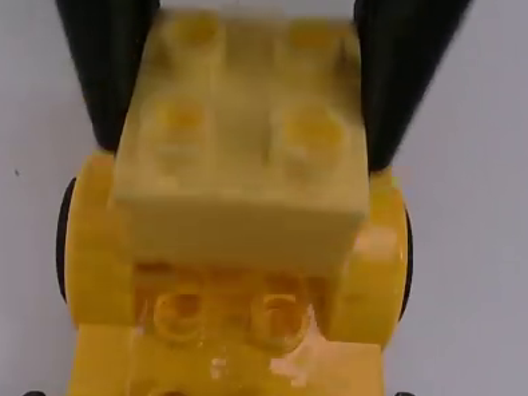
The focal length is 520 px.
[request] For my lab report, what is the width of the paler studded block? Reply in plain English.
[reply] I'd say 3.3 cm.
